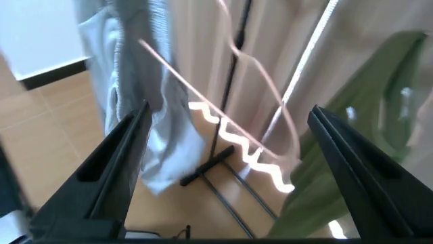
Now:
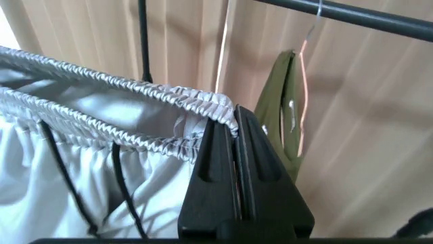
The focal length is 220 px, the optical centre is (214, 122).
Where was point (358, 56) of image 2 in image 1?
out of view
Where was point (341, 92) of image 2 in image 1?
out of view
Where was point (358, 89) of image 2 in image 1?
out of view
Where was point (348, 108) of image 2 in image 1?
out of view
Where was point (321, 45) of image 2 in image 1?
out of view
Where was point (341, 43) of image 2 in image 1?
out of view
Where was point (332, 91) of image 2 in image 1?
out of view
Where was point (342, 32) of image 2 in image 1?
out of view
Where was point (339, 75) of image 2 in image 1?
out of view
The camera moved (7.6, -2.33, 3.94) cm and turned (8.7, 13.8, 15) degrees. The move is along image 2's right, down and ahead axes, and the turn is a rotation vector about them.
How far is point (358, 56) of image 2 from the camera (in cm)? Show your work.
Match in image 1: out of view, so can't triangulate
Depth by eye ≈ 53.5 cm
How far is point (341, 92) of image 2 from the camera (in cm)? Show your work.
Match in image 1: out of view, so can't triangulate
Depth by eye ≈ 60.8 cm
